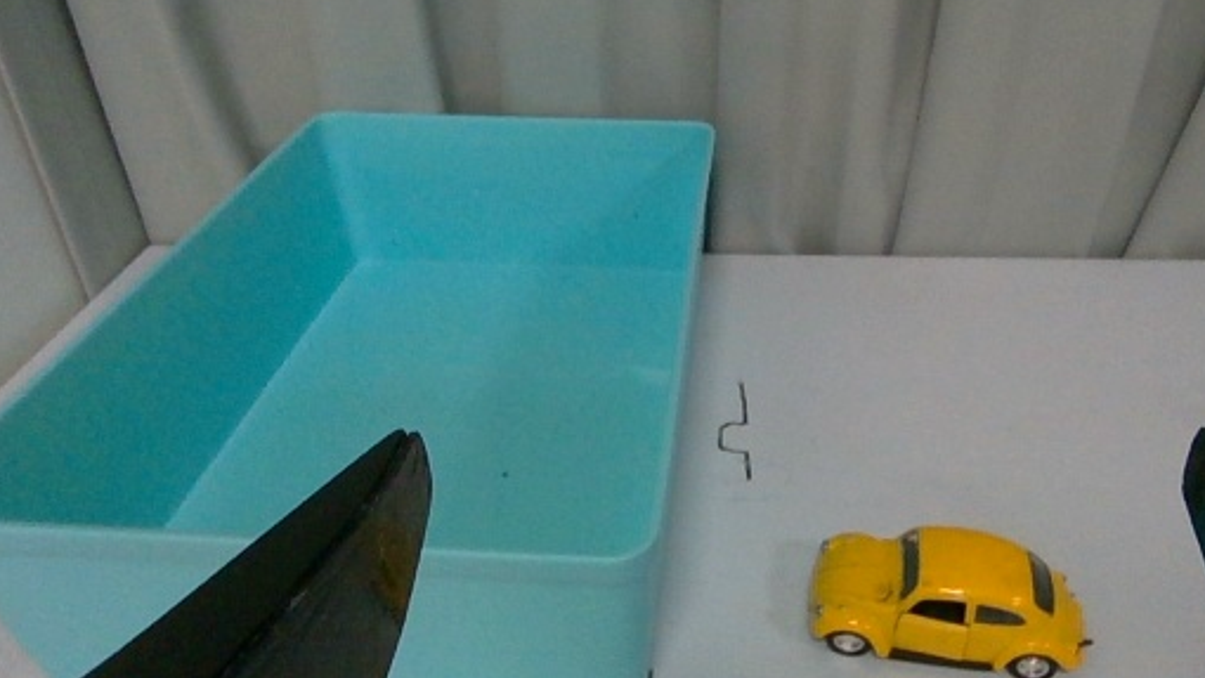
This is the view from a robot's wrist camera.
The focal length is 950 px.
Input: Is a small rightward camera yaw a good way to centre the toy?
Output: Yes
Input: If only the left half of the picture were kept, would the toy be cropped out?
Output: Yes
